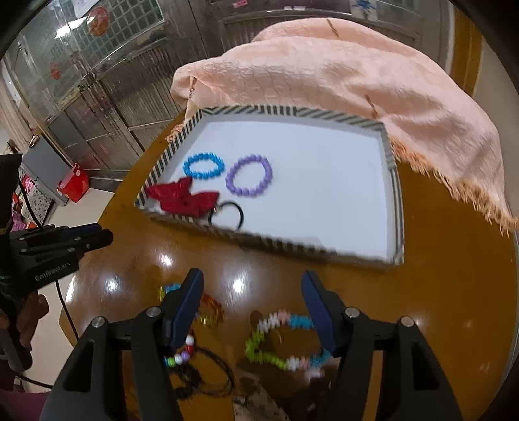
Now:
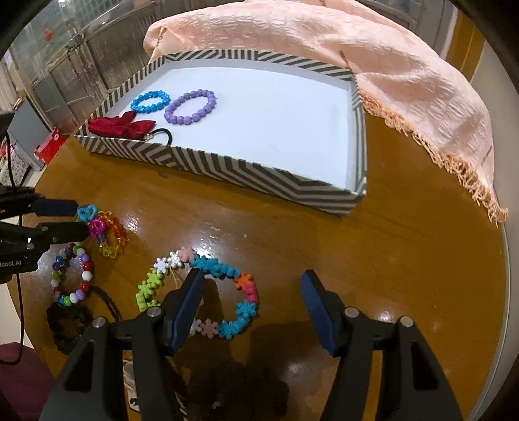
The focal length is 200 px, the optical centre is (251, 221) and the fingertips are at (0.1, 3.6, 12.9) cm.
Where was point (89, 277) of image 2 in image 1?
[191, 341]
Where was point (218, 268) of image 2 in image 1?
[307, 323]
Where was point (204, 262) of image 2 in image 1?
[298, 319]
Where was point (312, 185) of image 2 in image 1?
[370, 262]
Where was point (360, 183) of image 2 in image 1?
[399, 251]
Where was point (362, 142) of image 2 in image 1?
[399, 209]
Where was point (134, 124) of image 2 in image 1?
[199, 196]
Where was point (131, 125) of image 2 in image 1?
[196, 197]
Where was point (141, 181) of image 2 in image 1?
[221, 254]
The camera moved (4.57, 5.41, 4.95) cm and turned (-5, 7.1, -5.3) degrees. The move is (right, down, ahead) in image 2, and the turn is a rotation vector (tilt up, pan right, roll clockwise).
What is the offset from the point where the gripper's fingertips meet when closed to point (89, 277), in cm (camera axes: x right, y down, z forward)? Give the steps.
In image 1: (191, 341)
Lens distortion: too large to triangulate
Depth ≈ 12.3 cm
Right of the camera ≈ -13.8 cm
Down from the camera ≈ 4.8 cm
From the fingertips = (right, down, depth) − fingertips = (-13.8, 4.8, 12.3) − (0.1, 3.6, 12.9) = (-13.9, 1.2, -0.6) cm
Between the fingers? no
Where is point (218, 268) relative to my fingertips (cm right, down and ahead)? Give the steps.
In image 1: (307, 323)
Lens distortion: too large to triangulate
Depth ≈ 12.7 cm
Right of the camera ≈ -2.2 cm
Down from the camera ≈ 3.1 cm
From the fingertips = (right, down, depth) − fingertips = (-2.2, 3.1, 12.7) − (0.1, 3.6, 12.9) = (-2.3, -0.5, -0.2) cm
Between the fingers? maybe
